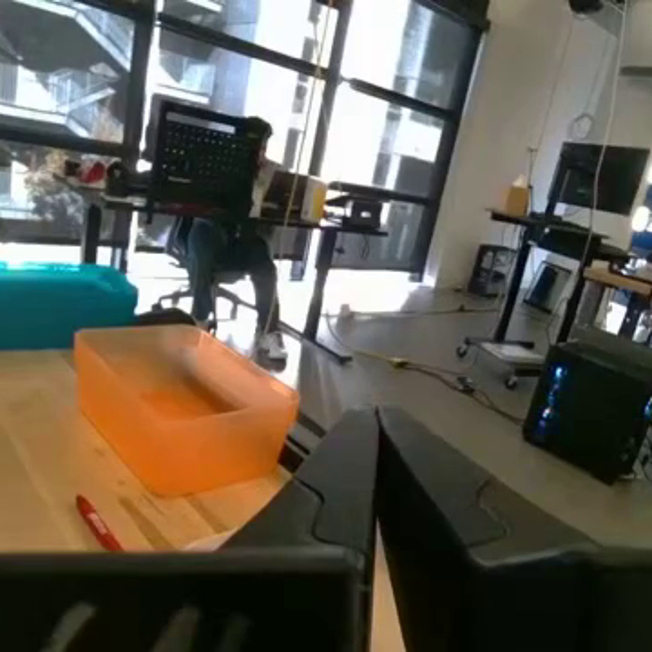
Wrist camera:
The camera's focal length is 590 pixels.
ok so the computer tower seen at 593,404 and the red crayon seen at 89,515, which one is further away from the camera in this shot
The computer tower.
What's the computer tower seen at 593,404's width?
49 cm.
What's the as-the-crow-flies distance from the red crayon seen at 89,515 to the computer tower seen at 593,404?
263 cm.
